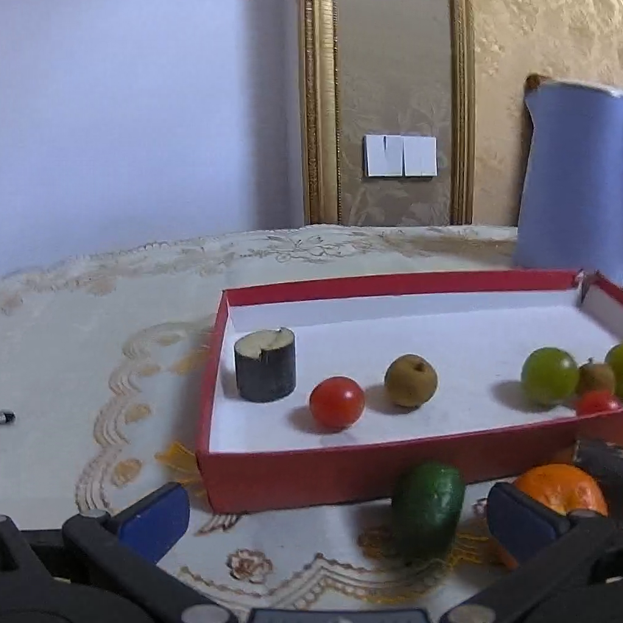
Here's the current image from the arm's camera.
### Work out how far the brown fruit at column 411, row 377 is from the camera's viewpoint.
23.0 centimetres

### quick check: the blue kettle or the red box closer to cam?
The red box

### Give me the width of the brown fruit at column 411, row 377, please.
2.7 centimetres

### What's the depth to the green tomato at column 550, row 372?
23.1 centimetres

